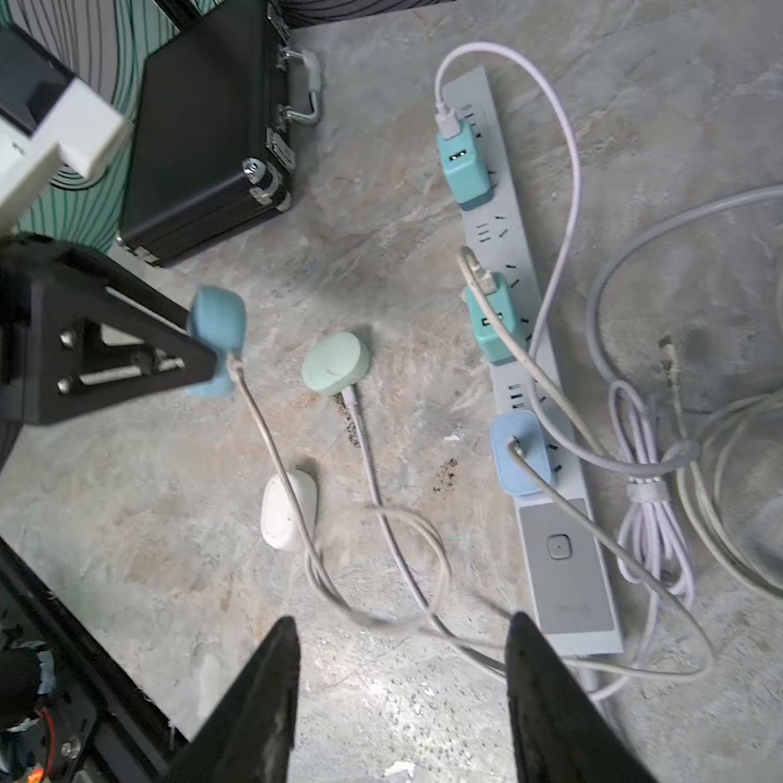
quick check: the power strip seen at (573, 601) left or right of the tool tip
right

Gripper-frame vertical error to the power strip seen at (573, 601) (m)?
down: 0.122 m

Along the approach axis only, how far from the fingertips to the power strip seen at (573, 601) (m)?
0.109 m

